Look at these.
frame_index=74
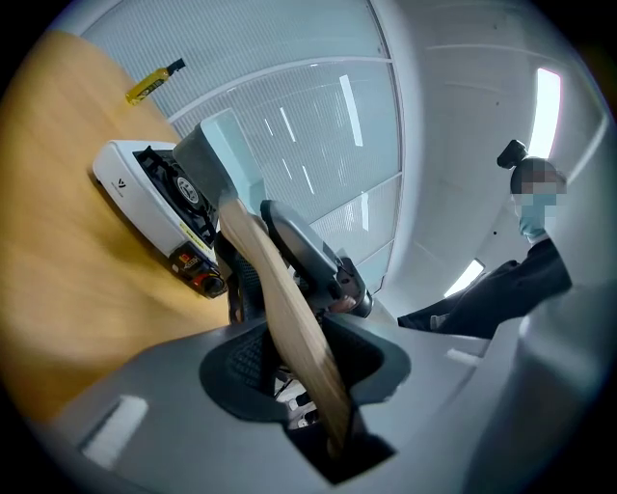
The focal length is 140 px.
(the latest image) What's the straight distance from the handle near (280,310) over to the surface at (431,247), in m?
Roughly 2.92 m.
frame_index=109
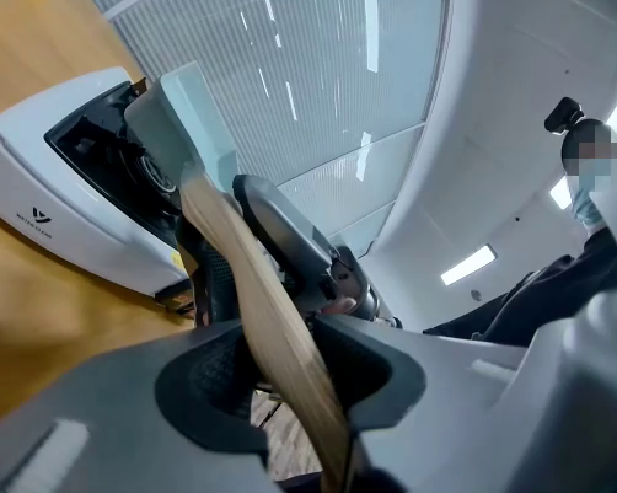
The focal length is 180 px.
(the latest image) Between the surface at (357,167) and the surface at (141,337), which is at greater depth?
Farther: the surface at (357,167)
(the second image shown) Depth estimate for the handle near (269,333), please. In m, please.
Its depth is about 0.08 m.
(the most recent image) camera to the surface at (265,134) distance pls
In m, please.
Depth: 0.79 m.
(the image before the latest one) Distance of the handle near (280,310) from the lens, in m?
I'd estimate 0.08 m.
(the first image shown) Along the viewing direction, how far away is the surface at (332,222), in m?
The surface at (332,222) sits about 1.34 m away.
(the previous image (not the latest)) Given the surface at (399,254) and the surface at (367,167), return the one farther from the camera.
I think the surface at (399,254).
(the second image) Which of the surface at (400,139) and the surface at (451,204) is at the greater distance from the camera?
The surface at (451,204) is deeper.
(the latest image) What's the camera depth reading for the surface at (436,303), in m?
It's about 3.06 m away.
